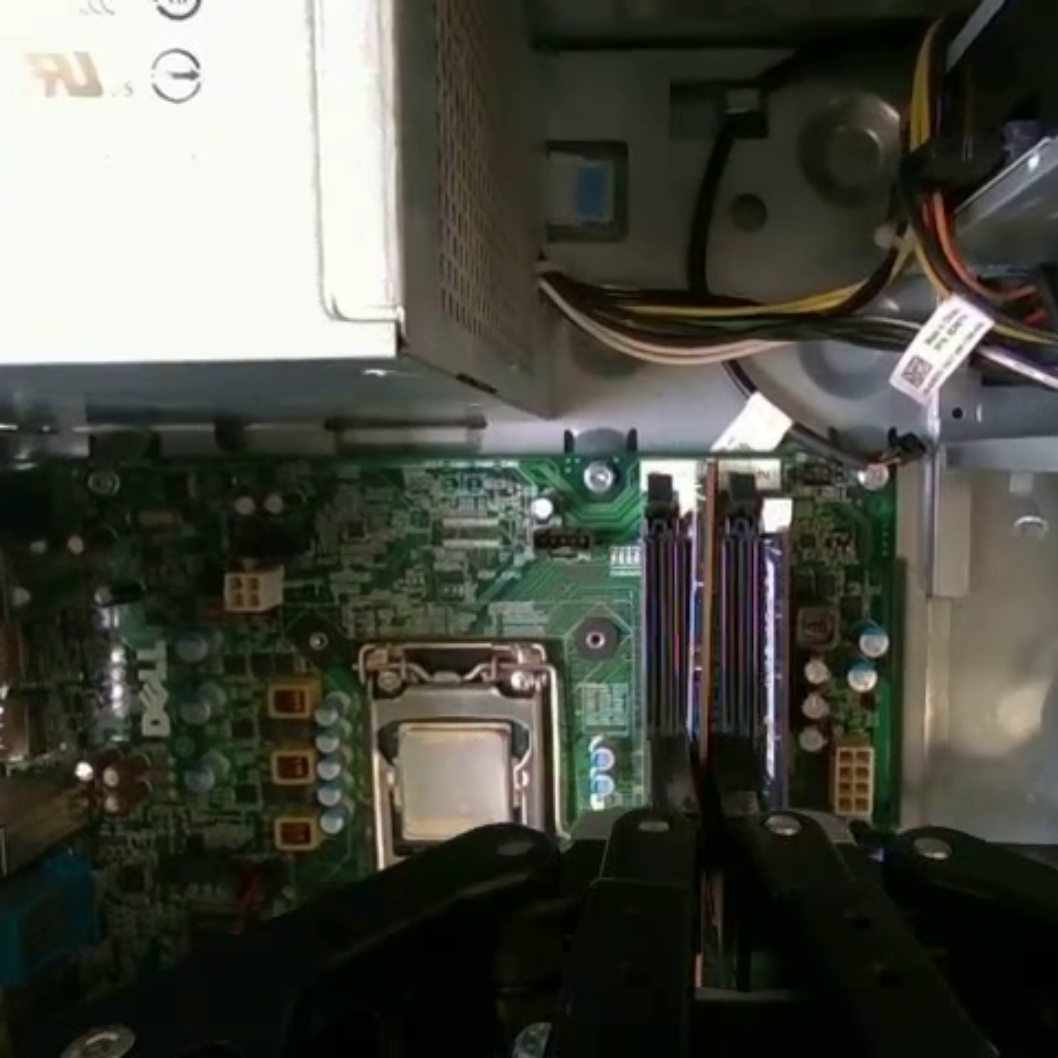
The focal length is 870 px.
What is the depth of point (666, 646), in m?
0.229
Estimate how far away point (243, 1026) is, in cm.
7.5
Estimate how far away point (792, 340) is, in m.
0.227
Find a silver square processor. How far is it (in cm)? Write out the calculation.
Pixel: (452, 765)
Endpoints: (397, 782), (510, 782)
Size in the image = 510 - 397 = 113 px
Real size ~ 3.0 cm
Distance from the camera = focal length * real size / size in the image = 870 * 3.0 / 113 = 23.1 cm
